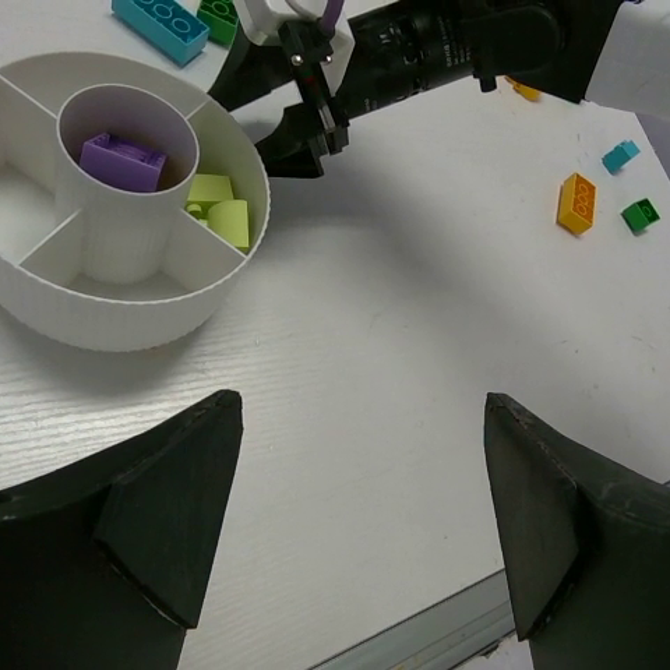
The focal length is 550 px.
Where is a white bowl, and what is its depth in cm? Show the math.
Pixel: (106, 268)
Edges: (32, 328), (160, 71)
Span in the image = sqrt((160 - 32)^2 + (328 - 71)^2) = 287 px
Physical span: about 15.8 cm
Distance from the camera = focal length * physical span / span in the image = 550 * 15.8 / 287 = 30.3 cm
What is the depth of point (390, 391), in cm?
41.3
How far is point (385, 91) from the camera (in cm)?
34.2
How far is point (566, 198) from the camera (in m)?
0.599
